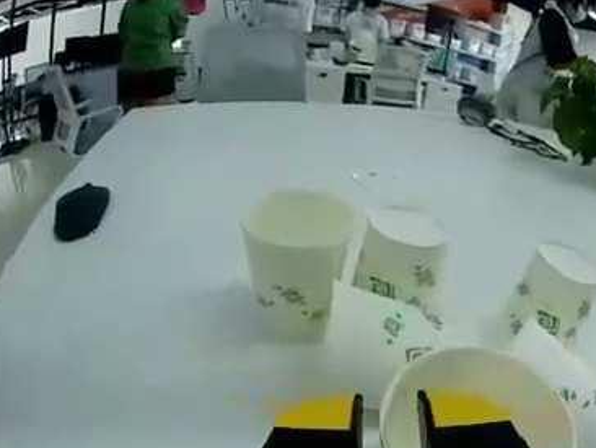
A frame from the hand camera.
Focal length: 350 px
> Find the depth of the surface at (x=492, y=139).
84 cm
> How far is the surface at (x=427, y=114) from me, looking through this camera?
104 cm
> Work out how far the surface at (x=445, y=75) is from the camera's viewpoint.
355 cm
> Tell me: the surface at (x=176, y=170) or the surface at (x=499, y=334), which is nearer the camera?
the surface at (x=499, y=334)
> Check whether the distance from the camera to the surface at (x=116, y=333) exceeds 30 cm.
no
